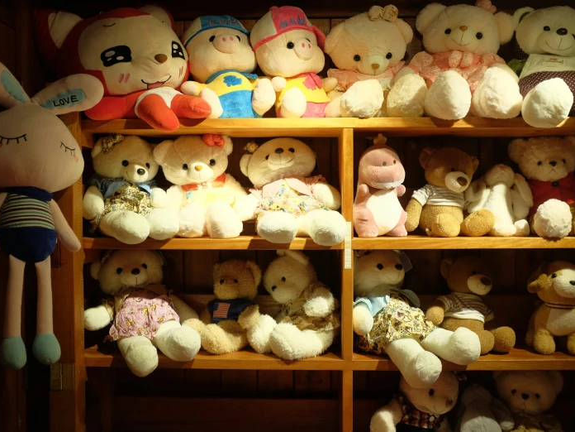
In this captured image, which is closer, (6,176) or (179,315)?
(6,176)

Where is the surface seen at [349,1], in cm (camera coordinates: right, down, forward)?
(21, -74, 174)

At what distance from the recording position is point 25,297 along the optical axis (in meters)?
1.65

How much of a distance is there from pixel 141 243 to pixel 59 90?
48 centimetres

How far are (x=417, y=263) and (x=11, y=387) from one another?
137 cm

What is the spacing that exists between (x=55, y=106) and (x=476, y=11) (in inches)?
51.1

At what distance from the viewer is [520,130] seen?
155 centimetres

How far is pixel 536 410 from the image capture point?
166cm

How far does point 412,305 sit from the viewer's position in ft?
5.39

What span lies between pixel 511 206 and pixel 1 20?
1.64m

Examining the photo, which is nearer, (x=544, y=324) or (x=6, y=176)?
(x=6, y=176)

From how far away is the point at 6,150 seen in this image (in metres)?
1.23

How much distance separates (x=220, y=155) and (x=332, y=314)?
617 mm

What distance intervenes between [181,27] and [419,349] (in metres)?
1.34

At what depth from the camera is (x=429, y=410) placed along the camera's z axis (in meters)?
1.60

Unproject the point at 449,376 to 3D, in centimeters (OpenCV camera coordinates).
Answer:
(52, 51, 162)

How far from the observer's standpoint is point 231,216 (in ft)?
4.92

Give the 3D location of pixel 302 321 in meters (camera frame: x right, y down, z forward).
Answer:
(0.05, 0.34, 1.61)

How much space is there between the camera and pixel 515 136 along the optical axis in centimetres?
172

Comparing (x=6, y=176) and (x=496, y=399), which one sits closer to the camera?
(x=6, y=176)

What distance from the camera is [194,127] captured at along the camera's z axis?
4.86ft
